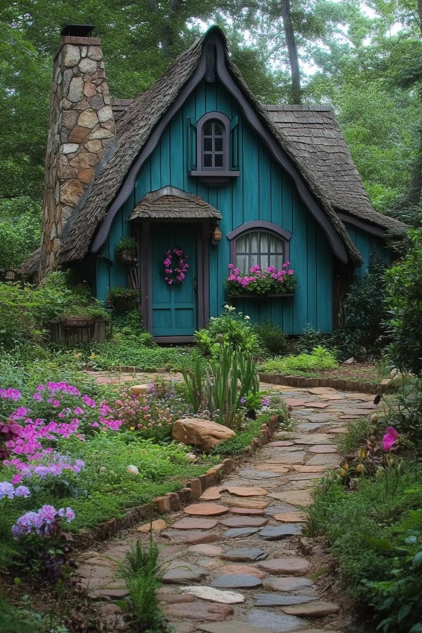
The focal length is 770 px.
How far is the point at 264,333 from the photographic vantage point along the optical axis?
13407 mm

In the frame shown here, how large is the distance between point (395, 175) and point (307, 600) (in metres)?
26.2

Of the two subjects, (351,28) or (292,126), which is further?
(351,28)

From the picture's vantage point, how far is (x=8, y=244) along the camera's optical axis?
997 inches

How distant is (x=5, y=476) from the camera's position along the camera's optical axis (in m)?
4.53

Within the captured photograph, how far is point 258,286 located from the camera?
1377cm

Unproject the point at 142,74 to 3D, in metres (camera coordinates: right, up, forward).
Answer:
(-1.81, 6.44, 20.53)

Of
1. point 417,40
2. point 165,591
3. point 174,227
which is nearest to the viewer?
point 165,591

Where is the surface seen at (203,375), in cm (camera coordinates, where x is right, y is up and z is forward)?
(-7, -56, 728)

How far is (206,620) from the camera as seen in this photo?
327 centimetres

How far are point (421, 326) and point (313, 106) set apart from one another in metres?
12.5

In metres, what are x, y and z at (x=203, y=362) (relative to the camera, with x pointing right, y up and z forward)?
(-0.10, -0.59, 9.79)

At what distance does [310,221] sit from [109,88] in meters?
8.23

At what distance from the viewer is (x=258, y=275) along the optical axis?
1384 centimetres

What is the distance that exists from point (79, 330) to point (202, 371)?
16.0 feet

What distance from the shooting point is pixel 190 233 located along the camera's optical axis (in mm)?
13863

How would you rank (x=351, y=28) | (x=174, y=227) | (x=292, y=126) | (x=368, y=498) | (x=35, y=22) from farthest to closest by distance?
(x=351, y=28) → (x=35, y=22) → (x=292, y=126) → (x=174, y=227) → (x=368, y=498)

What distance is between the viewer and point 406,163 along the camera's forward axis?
83.2 ft

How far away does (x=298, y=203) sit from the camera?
1425cm

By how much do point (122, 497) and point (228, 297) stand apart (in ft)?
31.0

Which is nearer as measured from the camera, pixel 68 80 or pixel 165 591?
pixel 165 591

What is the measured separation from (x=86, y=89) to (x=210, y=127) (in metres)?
2.50
